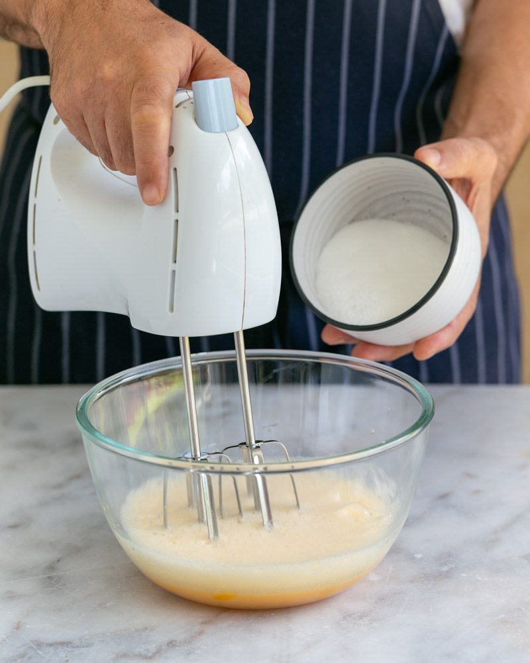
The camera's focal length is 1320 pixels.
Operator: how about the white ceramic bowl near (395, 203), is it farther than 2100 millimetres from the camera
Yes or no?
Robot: No
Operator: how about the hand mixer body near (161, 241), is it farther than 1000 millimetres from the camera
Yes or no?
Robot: No
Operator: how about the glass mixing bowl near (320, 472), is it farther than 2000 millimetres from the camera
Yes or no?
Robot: No
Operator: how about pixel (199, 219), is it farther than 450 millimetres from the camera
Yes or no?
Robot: Yes
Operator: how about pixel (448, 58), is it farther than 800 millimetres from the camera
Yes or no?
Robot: Yes
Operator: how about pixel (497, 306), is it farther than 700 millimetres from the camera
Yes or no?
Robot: Yes
